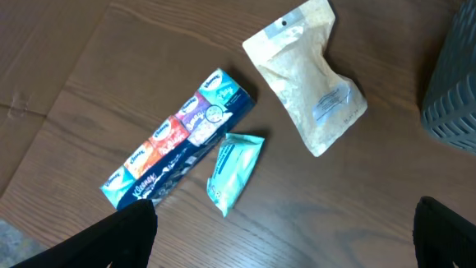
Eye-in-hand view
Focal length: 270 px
1. Perspective aside, which is smaller, the teal packet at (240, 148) or the colourful tissue pack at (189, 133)?
The teal packet
2. Which side of the image would the beige pouch move toward on its way to the colourful tissue pack, the left or the right?
Left
3. Which vertical direction in the image is the beige pouch from the teal packet? Answer up or down.
Up
